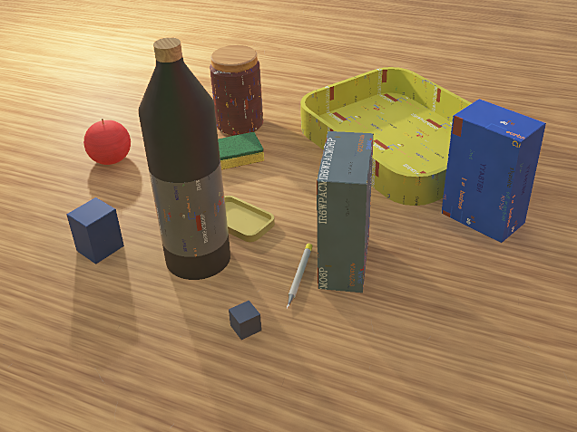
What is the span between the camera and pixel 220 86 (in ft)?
3.757

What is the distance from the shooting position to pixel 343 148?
0.847 m

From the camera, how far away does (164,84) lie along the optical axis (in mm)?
770

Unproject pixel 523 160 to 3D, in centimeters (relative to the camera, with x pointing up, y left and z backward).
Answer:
(6.9, -29.4, -89.2)

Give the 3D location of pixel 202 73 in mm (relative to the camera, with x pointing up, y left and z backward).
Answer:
(283, 170, -1393)

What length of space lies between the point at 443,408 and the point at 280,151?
1.765 feet

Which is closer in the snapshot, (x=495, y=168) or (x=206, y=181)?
(x=206, y=181)

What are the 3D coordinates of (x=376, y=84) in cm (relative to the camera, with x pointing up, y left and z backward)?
(23.8, -16.0, -127.9)

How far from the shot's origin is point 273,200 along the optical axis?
1052mm

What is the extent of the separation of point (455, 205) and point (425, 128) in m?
0.247

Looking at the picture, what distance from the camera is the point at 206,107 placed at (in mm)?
795

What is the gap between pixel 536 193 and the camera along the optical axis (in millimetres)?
1044

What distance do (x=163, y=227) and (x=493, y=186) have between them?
1.399ft

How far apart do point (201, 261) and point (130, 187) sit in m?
0.255

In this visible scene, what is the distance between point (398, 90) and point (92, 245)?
25.24 inches

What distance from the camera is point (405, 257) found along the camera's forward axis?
3.091ft

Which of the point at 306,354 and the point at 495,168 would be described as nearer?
the point at 306,354

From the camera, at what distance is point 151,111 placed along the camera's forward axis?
0.781 m

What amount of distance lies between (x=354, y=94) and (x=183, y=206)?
0.522 meters

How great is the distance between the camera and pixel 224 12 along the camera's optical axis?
64.67 inches
